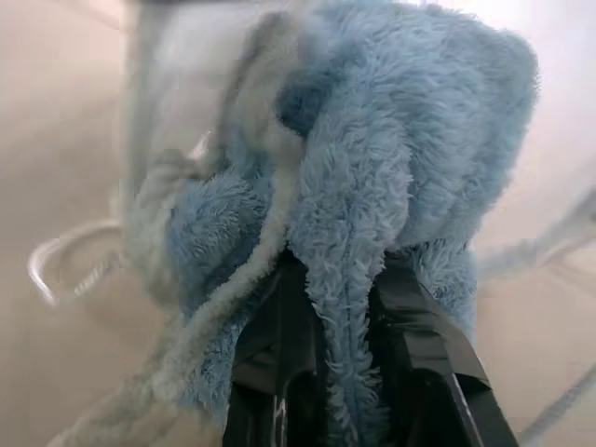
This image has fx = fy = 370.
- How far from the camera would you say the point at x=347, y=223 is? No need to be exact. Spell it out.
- six centimetres
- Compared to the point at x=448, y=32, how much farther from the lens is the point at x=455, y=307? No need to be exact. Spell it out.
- two centimetres
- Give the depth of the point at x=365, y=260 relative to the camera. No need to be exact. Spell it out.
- six centimetres
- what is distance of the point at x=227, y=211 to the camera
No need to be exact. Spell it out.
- eight centimetres
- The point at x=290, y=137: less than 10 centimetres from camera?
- yes
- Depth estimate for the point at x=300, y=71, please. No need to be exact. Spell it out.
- seven centimetres
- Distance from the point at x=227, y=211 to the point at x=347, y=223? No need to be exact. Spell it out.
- three centimetres
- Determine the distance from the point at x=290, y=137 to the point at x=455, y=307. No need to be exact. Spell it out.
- six centimetres
